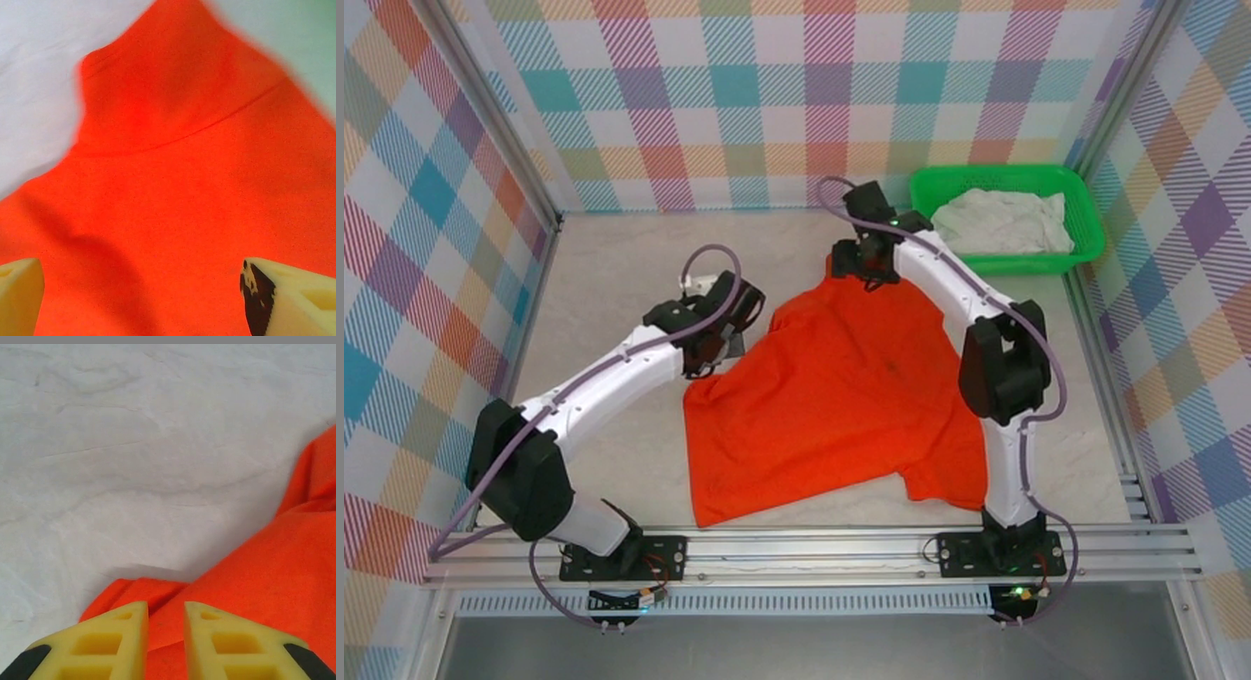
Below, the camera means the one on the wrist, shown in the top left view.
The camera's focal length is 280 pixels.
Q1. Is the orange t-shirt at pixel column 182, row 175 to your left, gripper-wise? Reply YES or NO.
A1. NO

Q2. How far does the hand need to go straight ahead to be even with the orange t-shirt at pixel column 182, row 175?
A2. About 0.117 meters

